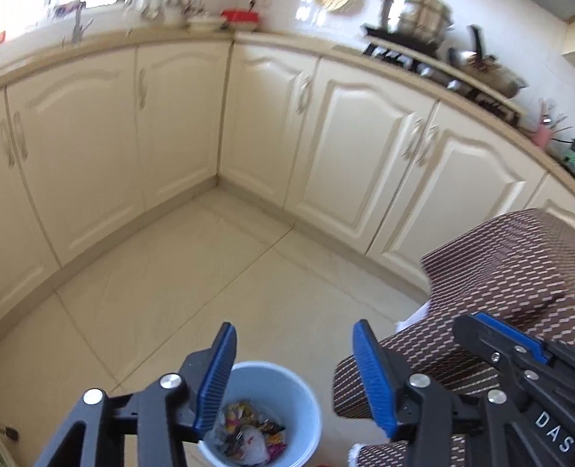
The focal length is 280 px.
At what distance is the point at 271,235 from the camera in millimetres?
1195

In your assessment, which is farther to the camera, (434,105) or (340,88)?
(340,88)

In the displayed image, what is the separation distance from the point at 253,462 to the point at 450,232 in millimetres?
916

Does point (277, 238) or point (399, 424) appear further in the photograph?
point (277, 238)

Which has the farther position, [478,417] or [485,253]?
[485,253]

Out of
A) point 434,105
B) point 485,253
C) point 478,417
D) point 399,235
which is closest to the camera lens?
point 478,417

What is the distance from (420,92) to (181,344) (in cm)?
105.1

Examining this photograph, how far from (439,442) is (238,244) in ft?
3.59

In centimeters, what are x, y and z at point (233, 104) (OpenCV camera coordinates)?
(-22.9, -55.6, 107.2)

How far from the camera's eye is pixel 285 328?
0.87 metres

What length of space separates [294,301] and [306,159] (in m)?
0.53

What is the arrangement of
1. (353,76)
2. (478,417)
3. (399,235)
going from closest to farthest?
(478,417)
(353,76)
(399,235)

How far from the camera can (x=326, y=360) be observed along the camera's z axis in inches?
31.51

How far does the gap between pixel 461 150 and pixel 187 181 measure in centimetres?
108.7

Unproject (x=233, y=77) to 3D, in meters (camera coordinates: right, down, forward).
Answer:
(-0.225, -0.656, 1.000)

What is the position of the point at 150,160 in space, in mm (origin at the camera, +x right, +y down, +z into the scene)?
(-518, -284, 924)

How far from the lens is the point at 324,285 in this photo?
1.04 meters

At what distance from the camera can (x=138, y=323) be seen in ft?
2.51

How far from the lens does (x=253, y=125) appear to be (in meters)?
1.08

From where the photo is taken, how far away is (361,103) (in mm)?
795

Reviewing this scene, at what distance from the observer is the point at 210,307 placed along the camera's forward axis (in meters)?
0.87

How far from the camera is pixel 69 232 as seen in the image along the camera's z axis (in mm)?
723

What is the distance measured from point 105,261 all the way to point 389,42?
1.35 m
